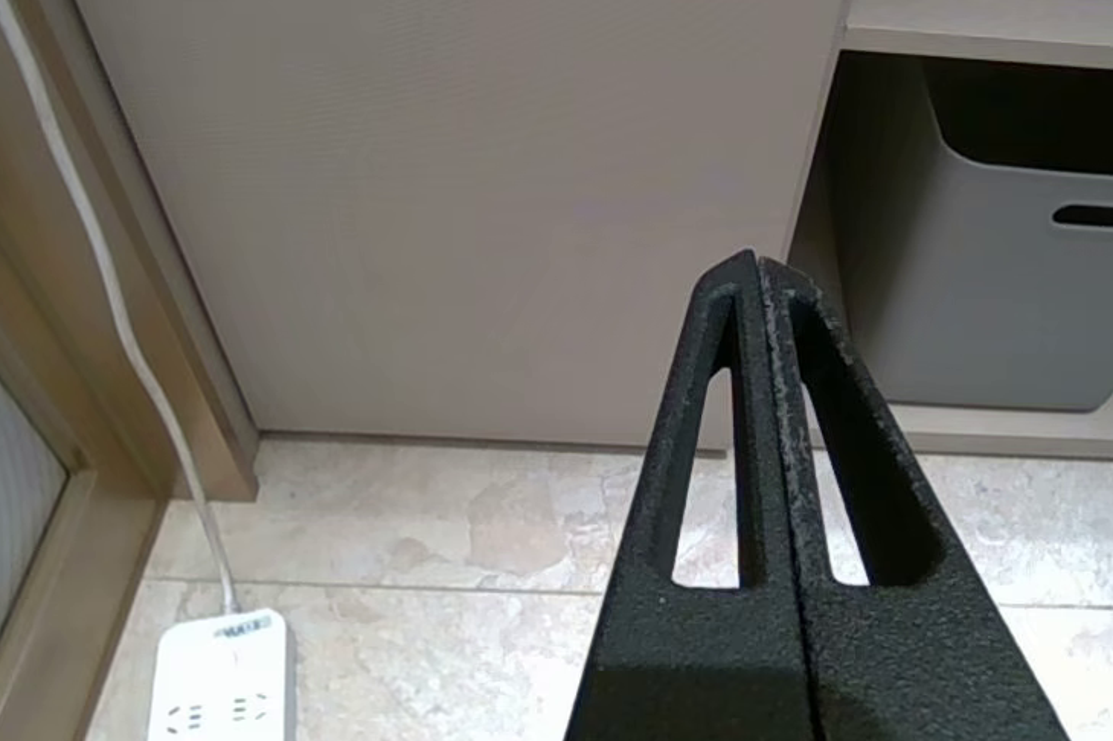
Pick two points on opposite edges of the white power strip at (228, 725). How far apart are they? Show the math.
Physical size ≈ 10.2 cm
Edges: (149, 722), (291, 728)
Size in pixels = √((291 - 149)² + (728 - 722)²) = 142 px
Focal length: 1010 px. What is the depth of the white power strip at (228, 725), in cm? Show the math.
Depth = focal length · physical size / size in pixels = 1010 · 10.2 / 142 = 72.5 cm
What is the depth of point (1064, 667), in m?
0.810
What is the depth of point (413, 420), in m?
0.862
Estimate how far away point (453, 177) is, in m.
0.635
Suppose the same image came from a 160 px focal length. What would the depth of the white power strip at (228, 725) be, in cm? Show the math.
Depth = focal length · physical size / size in pixels = 160 · 10.2 / 142 = 11.5 cm
